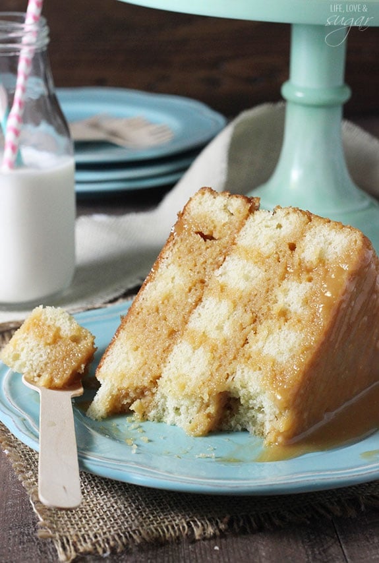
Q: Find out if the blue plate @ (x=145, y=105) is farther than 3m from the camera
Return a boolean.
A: false
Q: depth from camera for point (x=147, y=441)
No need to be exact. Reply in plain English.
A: The z-distance from the camera to point (x=147, y=441) is 0.70m.
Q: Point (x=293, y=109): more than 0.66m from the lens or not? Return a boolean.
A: true
